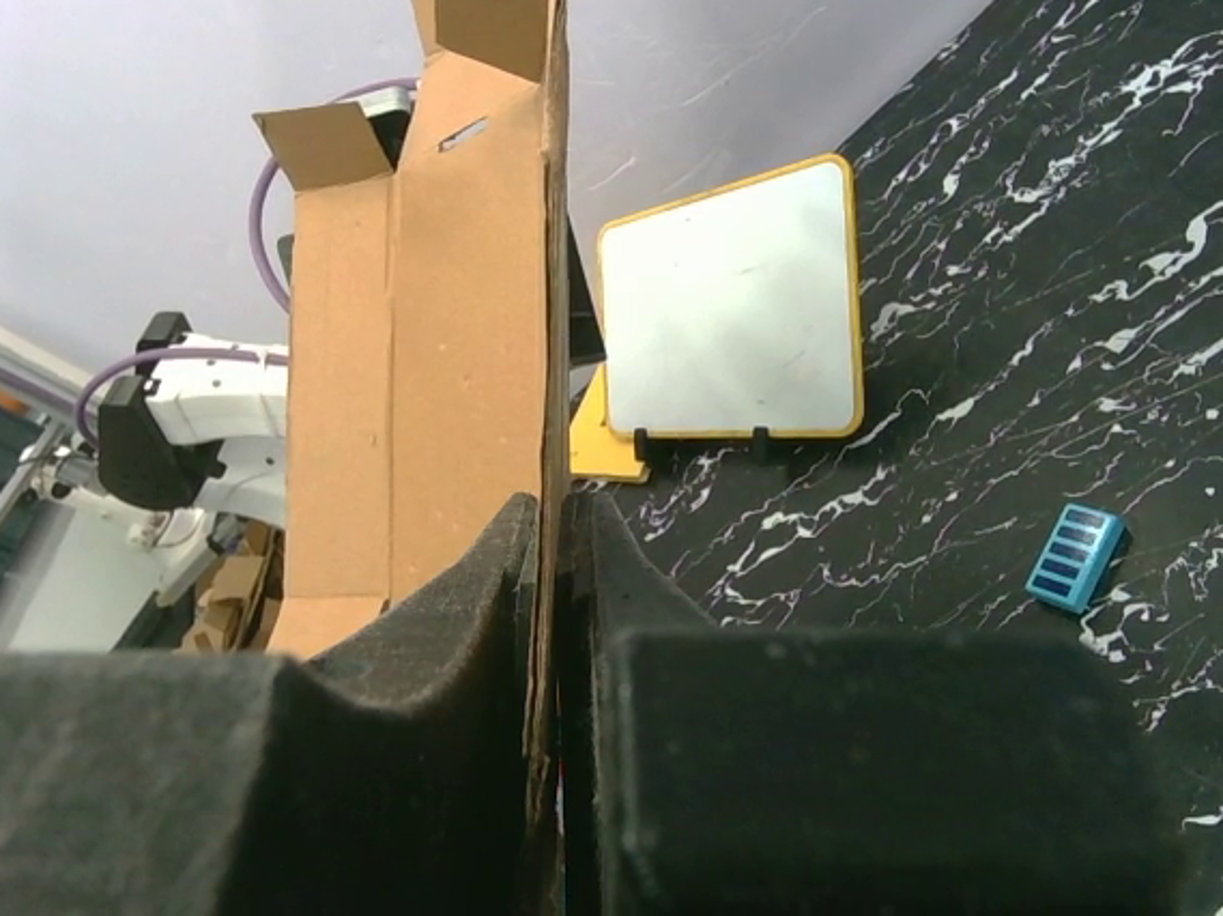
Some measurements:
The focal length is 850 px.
The small blue striped block at (1084, 540) is staying where it is; to get the cardboard at (428, 261) there, must it go farther from the camera or closer to it?
=> Farther
Is the cardboard at (428, 261) on the right-hand or left-hand side of the small blue striped block at (1084, 540) in this picture?
=> Left
Which vertical direction in the frame gets the small blue striped block at (1084, 540) over to the cardboard at (428, 261)?
=> Up
